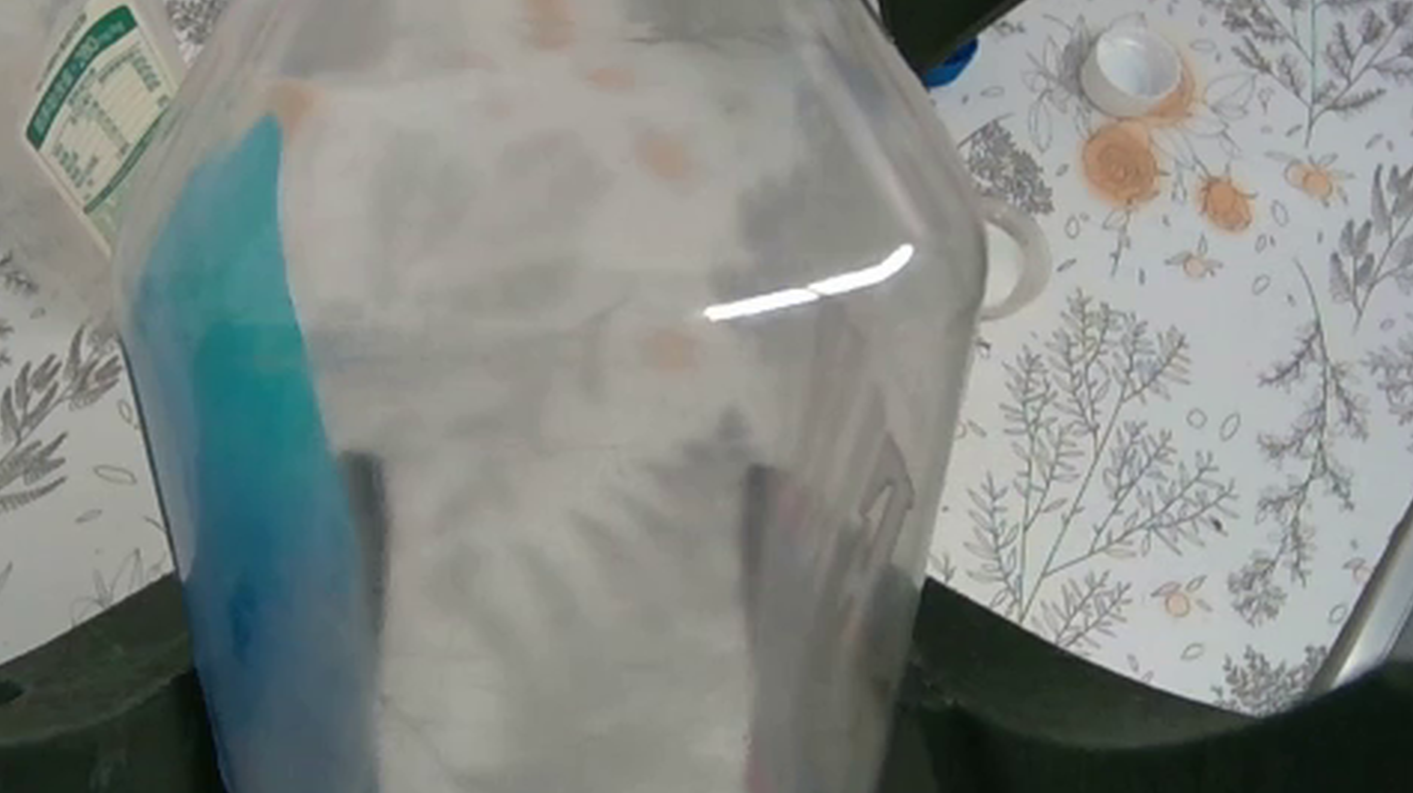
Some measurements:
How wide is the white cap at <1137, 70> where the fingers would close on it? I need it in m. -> roughly 0.035 metres
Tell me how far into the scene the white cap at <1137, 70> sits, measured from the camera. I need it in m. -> roughly 0.423 metres
